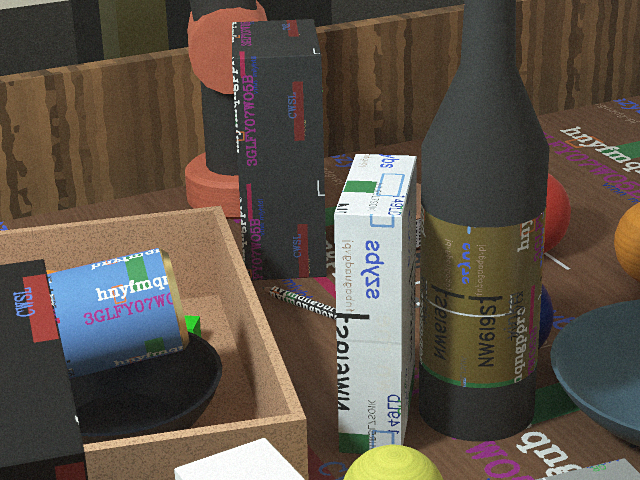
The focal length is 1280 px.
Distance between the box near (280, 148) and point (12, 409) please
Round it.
21 inches
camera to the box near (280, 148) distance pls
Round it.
38 inches
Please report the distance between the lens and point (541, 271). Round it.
31 inches
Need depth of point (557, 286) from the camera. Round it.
39 inches
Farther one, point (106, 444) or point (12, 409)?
point (106, 444)
